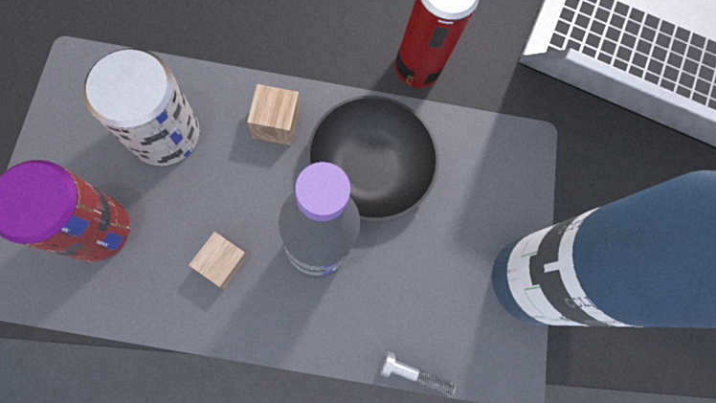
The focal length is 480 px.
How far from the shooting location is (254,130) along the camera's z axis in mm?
485

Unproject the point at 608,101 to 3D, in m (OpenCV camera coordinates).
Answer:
(0.284, -0.113, 0.556)

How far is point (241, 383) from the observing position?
1320 millimetres

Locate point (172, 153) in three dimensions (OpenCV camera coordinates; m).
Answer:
(-0.183, -0.047, 0.464)

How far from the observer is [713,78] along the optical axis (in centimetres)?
56.6

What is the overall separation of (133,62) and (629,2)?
0.558 metres

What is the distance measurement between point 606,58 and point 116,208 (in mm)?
550

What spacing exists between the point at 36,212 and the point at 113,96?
110 millimetres

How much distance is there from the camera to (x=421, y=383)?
0.453 meters

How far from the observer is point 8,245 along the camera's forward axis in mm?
455

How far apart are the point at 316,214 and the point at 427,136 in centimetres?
26.5

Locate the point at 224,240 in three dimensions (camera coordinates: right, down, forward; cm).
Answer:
(-12.7, 3.7, 44.9)

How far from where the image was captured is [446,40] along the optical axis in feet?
1.466

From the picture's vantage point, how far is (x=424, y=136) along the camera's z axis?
49.9cm

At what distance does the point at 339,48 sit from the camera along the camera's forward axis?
1.781 feet

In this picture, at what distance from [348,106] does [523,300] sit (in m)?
0.252

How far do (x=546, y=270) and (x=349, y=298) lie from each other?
186 mm

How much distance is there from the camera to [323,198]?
0.854 ft
